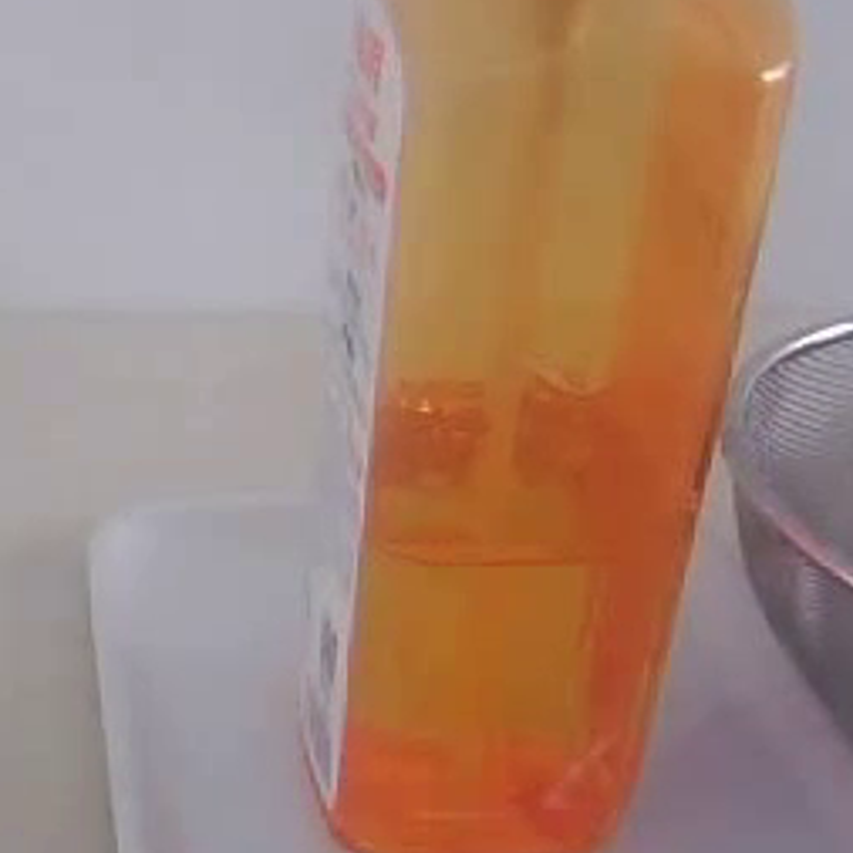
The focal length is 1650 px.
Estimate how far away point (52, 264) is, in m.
0.663
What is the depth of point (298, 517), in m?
0.539
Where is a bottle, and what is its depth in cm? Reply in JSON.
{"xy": [568, 89], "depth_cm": 29.2}
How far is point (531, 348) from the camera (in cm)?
32.1
